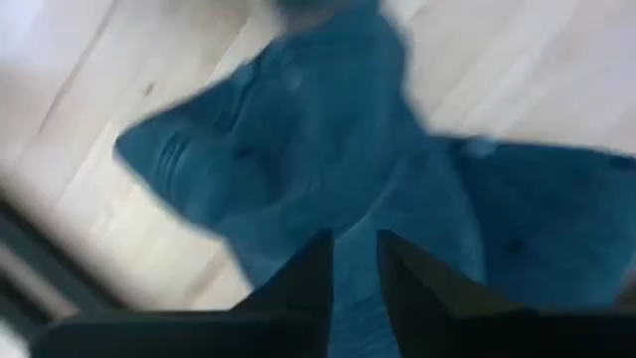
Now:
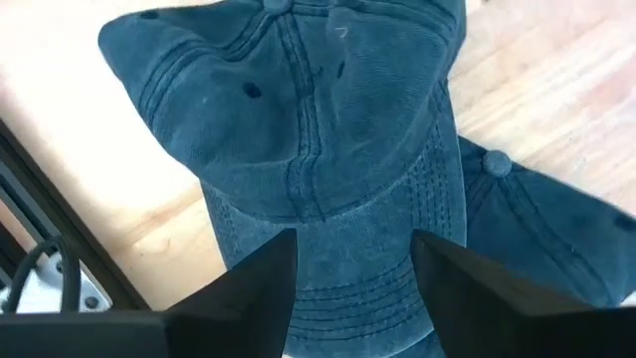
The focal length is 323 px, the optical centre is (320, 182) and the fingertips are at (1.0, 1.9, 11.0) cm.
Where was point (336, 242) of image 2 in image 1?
[351, 257]
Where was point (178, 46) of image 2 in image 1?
[172, 138]
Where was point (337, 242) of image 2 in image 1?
[351, 257]
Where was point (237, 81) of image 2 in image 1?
[227, 150]
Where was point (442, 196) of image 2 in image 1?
[436, 191]
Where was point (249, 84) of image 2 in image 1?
[239, 149]
